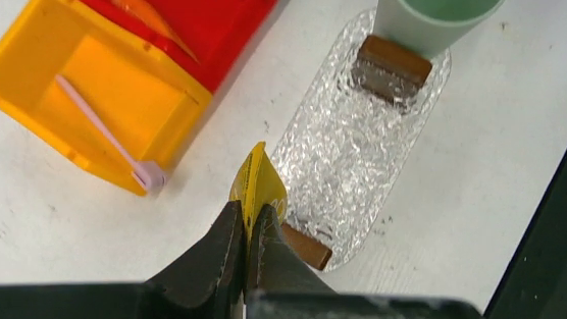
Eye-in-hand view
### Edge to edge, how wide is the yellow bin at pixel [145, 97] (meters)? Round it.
About 0.12m

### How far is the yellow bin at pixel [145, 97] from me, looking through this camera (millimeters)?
About 420mm

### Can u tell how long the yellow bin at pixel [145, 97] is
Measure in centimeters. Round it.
About 18cm

